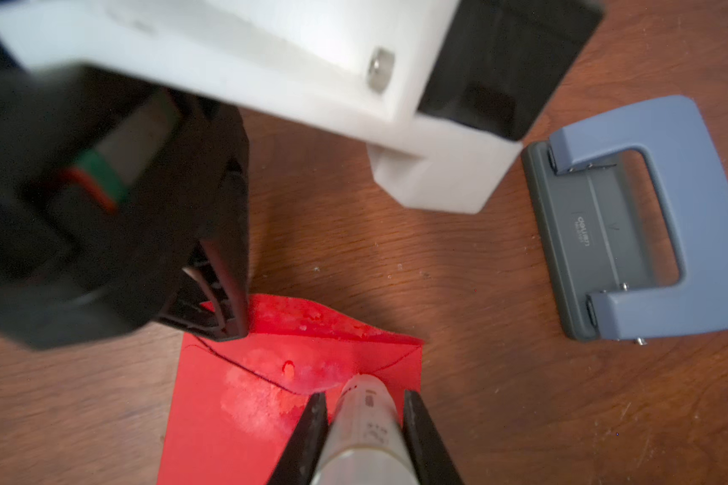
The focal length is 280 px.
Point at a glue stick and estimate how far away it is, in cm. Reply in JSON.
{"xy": [368, 433], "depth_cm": 6.3}
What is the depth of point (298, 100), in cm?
4.9
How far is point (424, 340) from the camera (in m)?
0.14
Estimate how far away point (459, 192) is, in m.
0.08
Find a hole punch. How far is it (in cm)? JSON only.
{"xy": [634, 220], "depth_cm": 15.5}
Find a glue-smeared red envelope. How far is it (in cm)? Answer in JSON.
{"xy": [222, 421], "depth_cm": 12.1}
